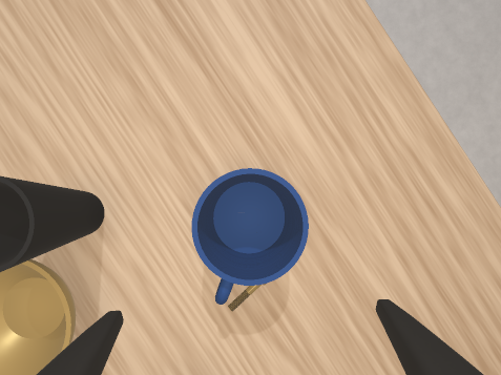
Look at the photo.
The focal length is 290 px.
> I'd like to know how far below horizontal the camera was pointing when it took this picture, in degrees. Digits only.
88
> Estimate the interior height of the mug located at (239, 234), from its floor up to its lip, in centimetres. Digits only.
8.5
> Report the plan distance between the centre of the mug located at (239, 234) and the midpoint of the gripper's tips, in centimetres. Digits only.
1.4
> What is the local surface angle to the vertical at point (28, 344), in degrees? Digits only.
45
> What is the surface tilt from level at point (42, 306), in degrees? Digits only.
0
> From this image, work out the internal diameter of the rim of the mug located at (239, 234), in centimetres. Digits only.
7.9
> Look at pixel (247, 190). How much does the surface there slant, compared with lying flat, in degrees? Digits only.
0
